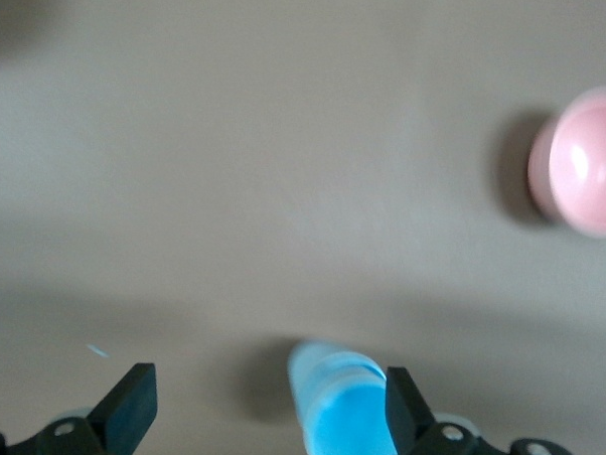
Operator: What move in the plane perpendicular to the gripper's axis makes the tool tip face the pink bowl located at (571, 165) head-on? [mm]
Robot: 316 mm to the right, 121 mm up
Operator: Quick one: lateral offset from the jaws to the light-blue cup located at (338, 382)? [mm]
Robot: 42 mm to the right
Operator: Tell me the distance between the camera and the light-blue cup located at (338, 382). [mm]
Robot: 288 mm
Operator: How far does the hand have to reach forward to get level with the pink bowl? [mm]
Robot: 278 mm
